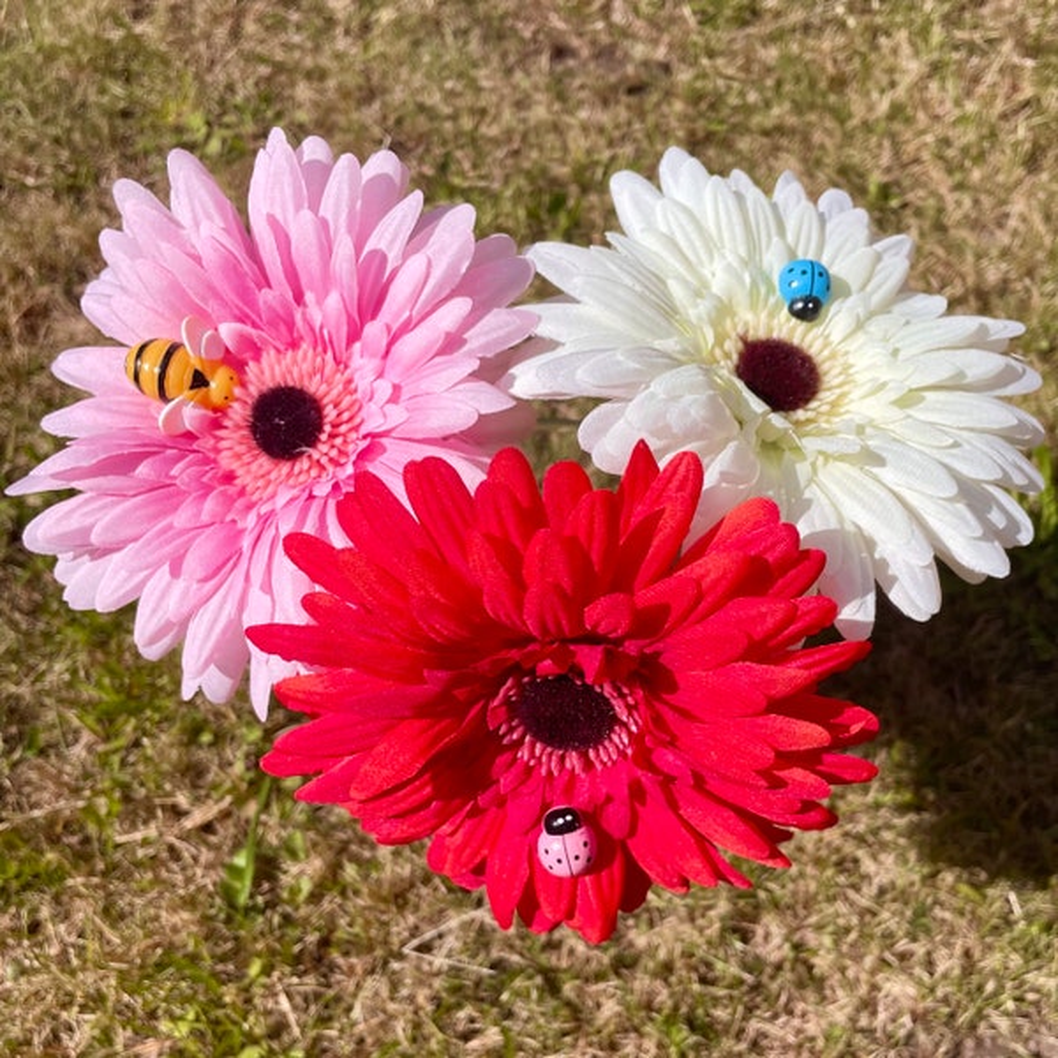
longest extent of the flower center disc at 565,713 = 2.0 cm
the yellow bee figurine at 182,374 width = 2.2 cm
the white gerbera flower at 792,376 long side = 11.1 cm
